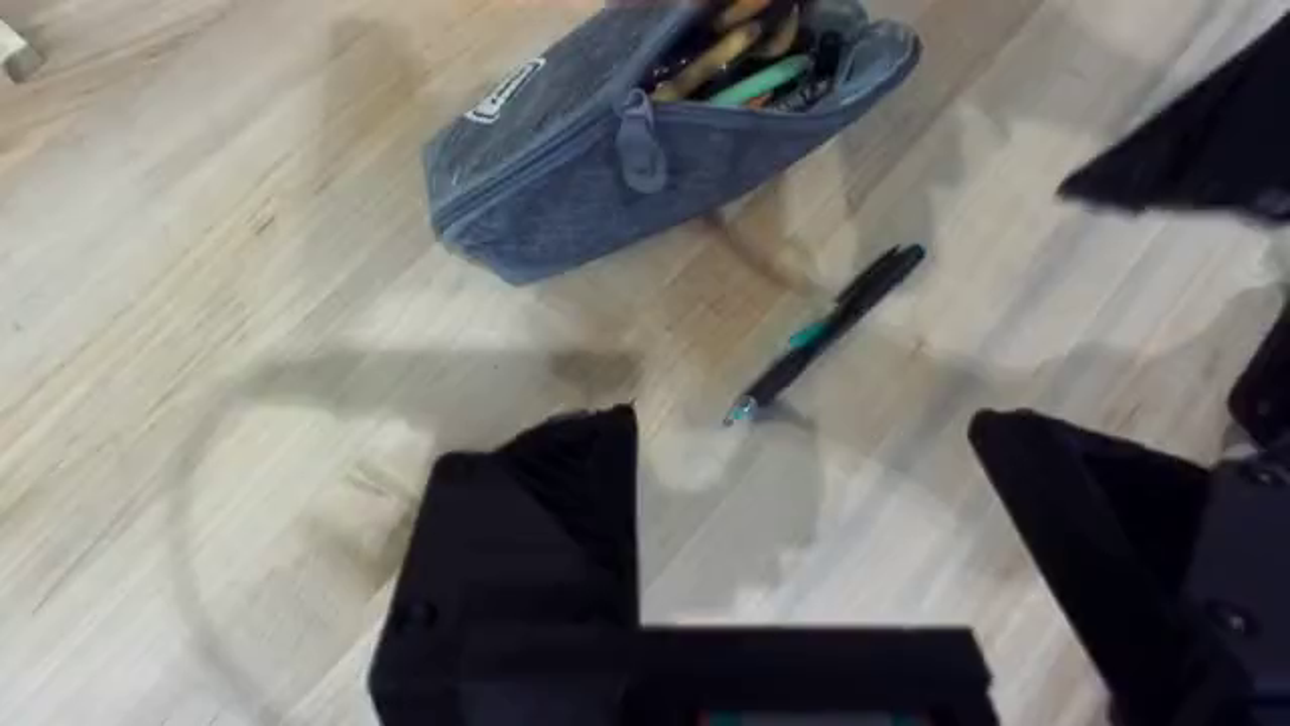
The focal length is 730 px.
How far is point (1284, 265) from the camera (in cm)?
46.5
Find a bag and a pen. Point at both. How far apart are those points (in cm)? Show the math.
Bag: at (575, 164), depth ≈ 27.7 cm
Pen: at (897, 263), depth ≈ 38.9 cm
Gap across the image ≈ 16.2 cm
Depth gap = 38.9 − 27.7 = 11.2 cm
Straight-line distance = √(gap across the image² + depth gap²) = √(16.2² + 11.2²) = 19.7 cm
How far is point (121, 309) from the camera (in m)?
0.31
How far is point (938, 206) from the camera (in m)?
0.41
